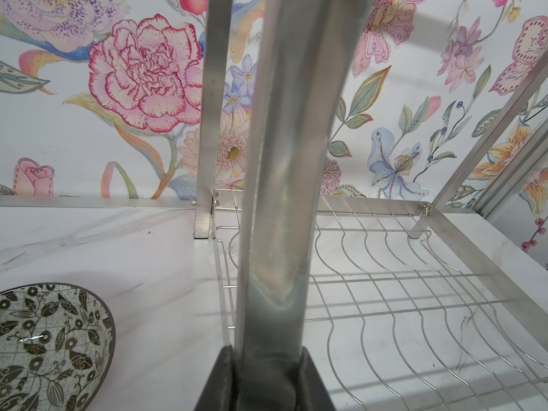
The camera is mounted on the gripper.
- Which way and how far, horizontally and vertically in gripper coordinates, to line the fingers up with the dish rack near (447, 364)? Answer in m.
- Right 0.213 metres, down 0.188 metres
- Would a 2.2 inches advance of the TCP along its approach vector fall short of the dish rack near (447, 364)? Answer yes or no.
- Yes
